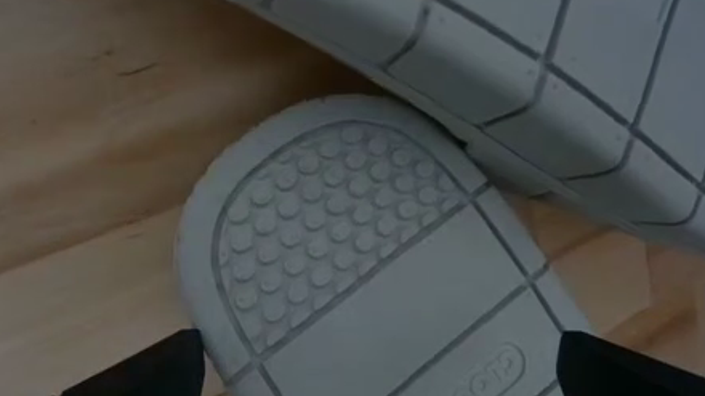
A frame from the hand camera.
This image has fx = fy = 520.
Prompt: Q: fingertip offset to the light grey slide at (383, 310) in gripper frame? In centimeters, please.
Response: 0.1 cm right, 0.7 cm up and 1.1 cm forward in the hand's frame.

